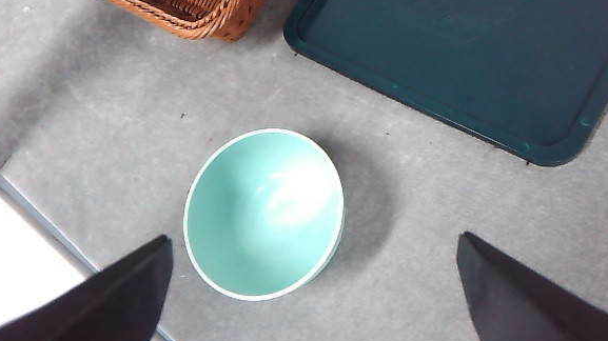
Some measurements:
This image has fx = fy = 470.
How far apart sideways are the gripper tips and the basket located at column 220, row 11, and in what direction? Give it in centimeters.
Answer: Maybe 7.9 centimeters to the left.
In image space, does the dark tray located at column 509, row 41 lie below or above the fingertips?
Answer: The dark tray located at column 509, row 41 appears above the fingertips in the image.
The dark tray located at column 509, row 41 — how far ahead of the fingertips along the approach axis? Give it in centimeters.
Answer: 26.8 centimeters forward.
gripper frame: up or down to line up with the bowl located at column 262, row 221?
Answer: It's down in the gripper's frame.
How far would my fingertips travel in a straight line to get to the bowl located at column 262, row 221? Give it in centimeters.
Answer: That's about 26.7 centimeters.
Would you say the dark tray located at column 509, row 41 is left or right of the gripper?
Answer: Should be right.
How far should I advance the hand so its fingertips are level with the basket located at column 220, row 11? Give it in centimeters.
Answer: Approx. 30.6 centimeters.
